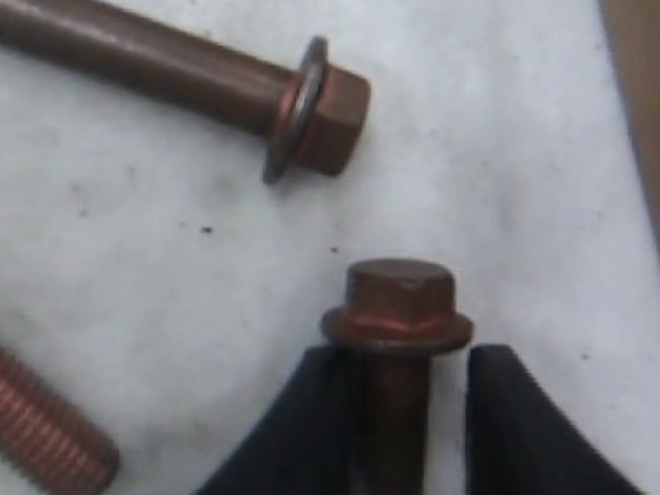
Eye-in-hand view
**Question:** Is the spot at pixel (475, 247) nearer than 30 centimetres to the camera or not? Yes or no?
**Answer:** Yes.

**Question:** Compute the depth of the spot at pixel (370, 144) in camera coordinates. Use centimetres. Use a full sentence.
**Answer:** The distance from the camera to the spot at pixel (370, 144) is 12.4 centimetres.

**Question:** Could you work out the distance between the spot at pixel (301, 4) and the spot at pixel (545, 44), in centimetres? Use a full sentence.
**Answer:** Between the spot at pixel (301, 4) and the spot at pixel (545, 44), the distance is 3.8 centimetres.

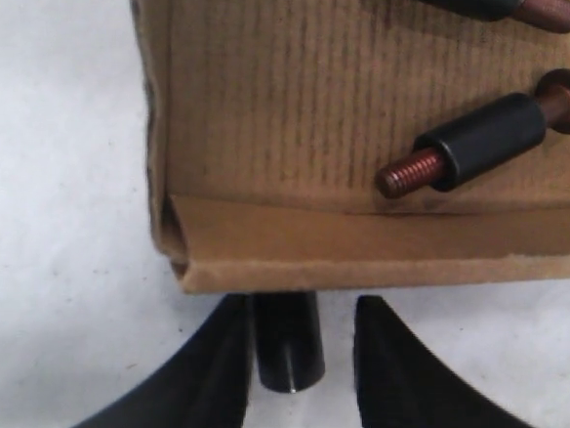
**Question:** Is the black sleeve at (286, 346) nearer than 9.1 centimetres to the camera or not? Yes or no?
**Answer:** No.

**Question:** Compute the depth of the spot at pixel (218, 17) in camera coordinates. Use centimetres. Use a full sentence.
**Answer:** The distance from the camera to the spot at pixel (218, 17) is 11.6 centimetres.

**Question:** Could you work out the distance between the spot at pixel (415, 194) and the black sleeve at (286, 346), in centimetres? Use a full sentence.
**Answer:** Between the spot at pixel (415, 194) and the black sleeve at (286, 346), the distance is 5.9 centimetres.

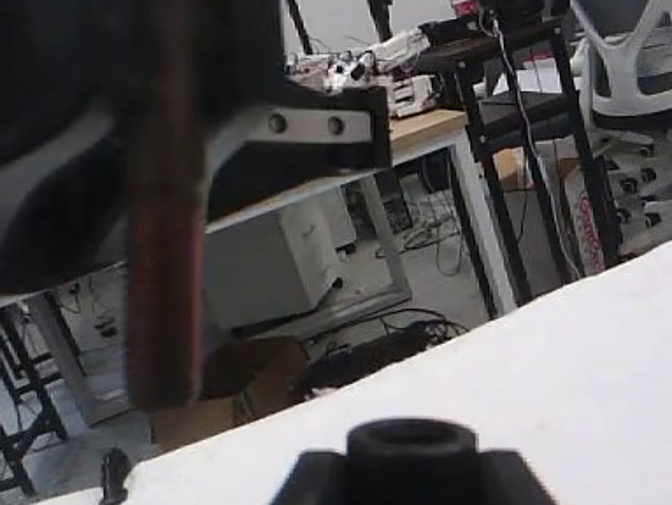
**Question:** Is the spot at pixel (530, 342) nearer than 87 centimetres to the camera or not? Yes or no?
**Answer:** Yes.

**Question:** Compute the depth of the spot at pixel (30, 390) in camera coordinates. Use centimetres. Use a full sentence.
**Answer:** The distance from the camera to the spot at pixel (30, 390) is 297.6 centimetres.

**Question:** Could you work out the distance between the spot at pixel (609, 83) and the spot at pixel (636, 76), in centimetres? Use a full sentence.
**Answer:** Between the spot at pixel (609, 83) and the spot at pixel (636, 76), the distance is 8.4 centimetres.

